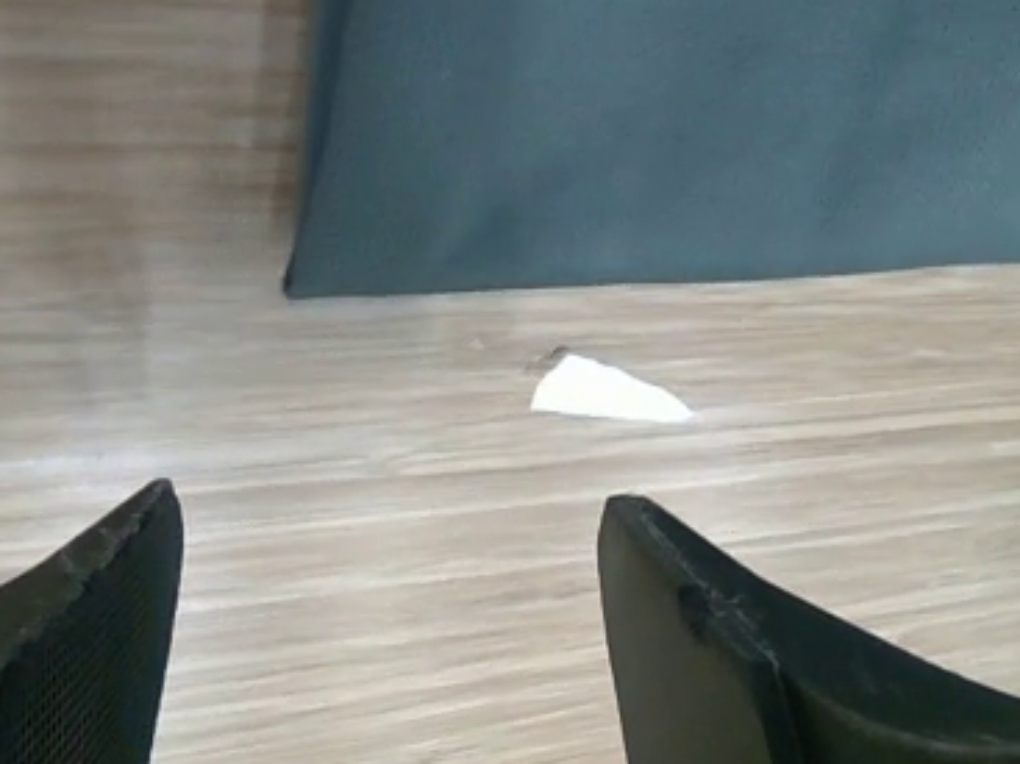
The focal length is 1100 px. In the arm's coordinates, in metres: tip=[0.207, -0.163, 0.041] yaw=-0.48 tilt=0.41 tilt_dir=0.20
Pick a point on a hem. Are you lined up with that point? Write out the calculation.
Hem: pixel (343, 65)
Spot straight below the gripper: (335, 380)
Error right in the picture ≈ 0.003 m
Error up in the picture ≈ 0.051 m
Picture right, in the arm's axes = (cos(yaw), sin(yaw)) = (cos(-0.48), sin(-0.48)) = (0.887, -0.462)
Picture up, in the arm's axes = (-sin(yaw), cos(yaw)) = (0.462, 0.887)
Move = error right * picture right + error up * picture up = 0.003 * (0.887, -0.462) + 0.051 * (0.462, 0.887) = (0.026, 0.044) m
Goal = tip + move = (0.207, -0.163) + (0.026, 0.044) = (0.233, -0.119) m
Length of the move = sqrt(0.026^2 + 0.044^2) = 0.051 m
Lined up (within 0.02 m)? 0.051 >= 0.02, so no
